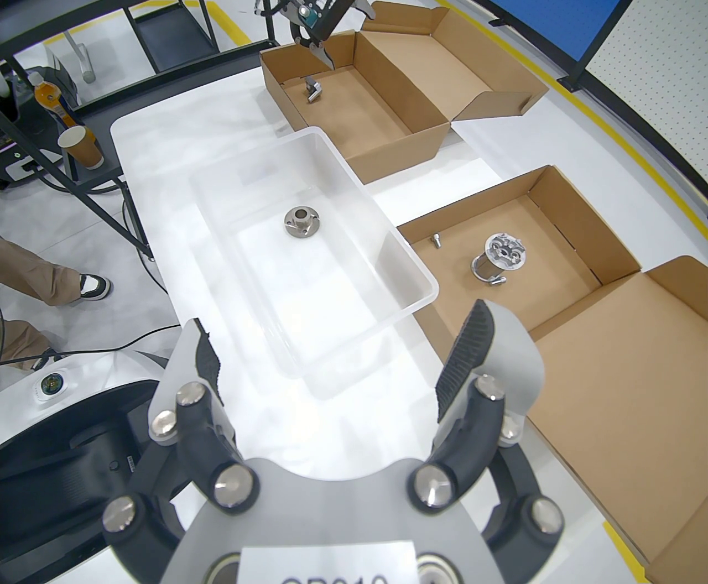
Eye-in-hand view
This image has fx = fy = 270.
**The small bolt @ (437, 239) is how far from the paper cup @ (83, 146)?**
Straight line: 88.6 centimetres.

**Does the camera see the paper cup @ (83, 146) at a greater distance than the small bolt @ (437, 239)? Yes or no?**
Yes

**The point at (129, 422) is how far from the point at (467, 205)?**
I get 85.8 centimetres.

